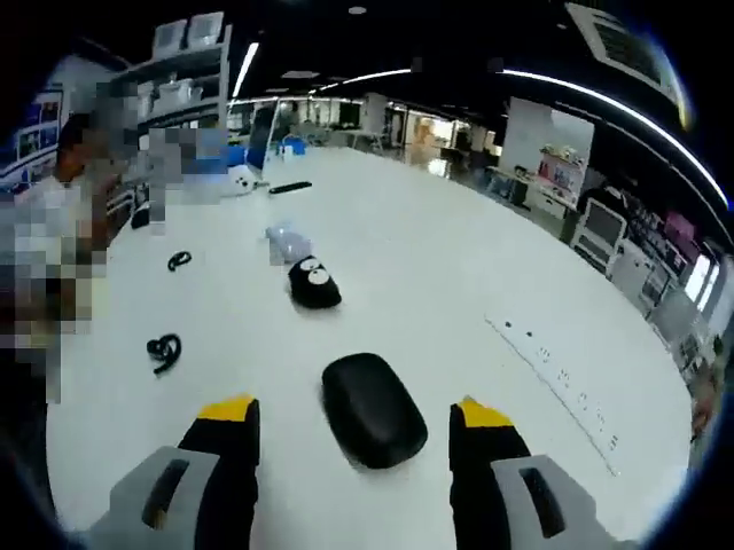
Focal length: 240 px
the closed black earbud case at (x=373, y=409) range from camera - 147 mm
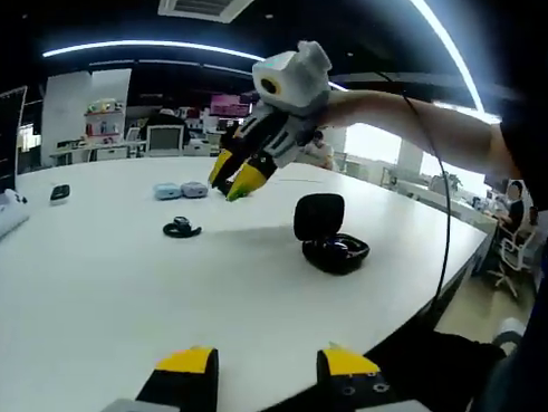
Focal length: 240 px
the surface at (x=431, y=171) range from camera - 4023 mm
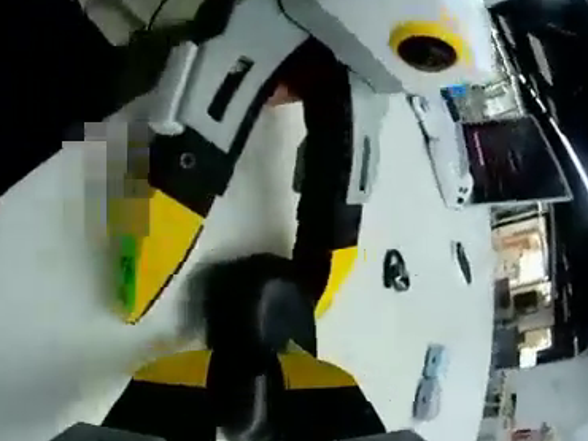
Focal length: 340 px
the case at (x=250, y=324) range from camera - 123 mm
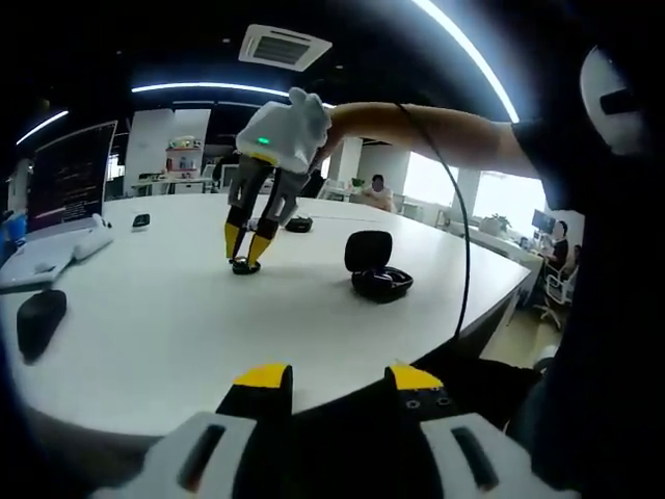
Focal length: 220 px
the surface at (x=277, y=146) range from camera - 158 mm
